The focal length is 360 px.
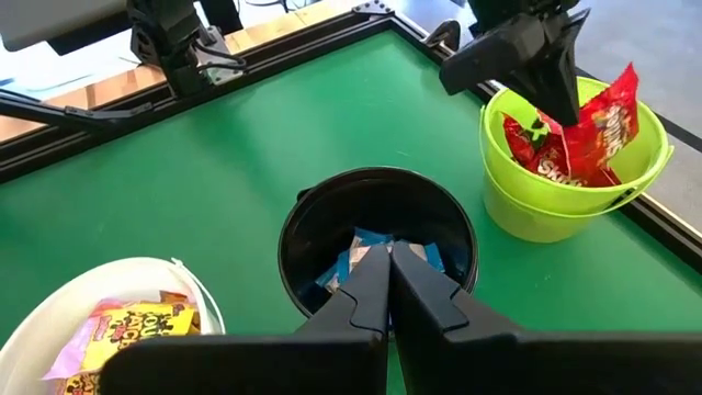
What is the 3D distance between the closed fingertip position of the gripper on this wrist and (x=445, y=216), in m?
0.203

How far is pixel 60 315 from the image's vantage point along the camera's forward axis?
271 mm

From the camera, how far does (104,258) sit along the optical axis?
41.8 cm

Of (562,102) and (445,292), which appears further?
(562,102)

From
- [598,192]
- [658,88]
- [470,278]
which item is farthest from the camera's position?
[658,88]

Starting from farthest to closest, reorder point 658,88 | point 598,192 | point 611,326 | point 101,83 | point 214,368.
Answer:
1. point 658,88
2. point 101,83
3. point 611,326
4. point 598,192
5. point 214,368

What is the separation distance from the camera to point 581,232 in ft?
1.251

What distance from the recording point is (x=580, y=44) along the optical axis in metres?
2.000

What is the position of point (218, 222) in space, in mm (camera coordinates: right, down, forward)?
(-170, 27, 434)

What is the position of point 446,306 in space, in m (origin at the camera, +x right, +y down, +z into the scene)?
(0.017, 0.020, 0.066)

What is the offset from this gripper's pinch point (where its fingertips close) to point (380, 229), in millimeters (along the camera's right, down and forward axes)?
(12, 11, 248)

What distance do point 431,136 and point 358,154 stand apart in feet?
0.338

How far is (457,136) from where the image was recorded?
0.479 m

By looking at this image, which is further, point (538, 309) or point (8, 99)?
point (8, 99)

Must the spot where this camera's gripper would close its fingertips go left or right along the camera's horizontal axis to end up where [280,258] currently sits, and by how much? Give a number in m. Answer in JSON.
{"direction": "left", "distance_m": 0.067}

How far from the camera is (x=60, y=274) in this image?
0.411m

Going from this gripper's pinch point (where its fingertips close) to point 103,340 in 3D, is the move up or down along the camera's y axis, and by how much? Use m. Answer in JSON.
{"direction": "down", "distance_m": 0.081}

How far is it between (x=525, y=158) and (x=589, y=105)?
67mm

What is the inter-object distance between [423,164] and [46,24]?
0.779 m

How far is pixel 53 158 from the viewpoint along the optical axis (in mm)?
523

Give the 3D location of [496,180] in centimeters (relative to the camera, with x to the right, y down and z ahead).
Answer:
(12.9, -1.8, 33.0)

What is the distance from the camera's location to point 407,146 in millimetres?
477

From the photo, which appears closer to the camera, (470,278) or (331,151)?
(470,278)

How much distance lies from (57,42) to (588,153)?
3.062 ft

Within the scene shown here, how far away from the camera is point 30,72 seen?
691 millimetres

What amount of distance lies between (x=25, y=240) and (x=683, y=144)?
6.935 ft

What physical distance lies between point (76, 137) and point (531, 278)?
2.138 feet
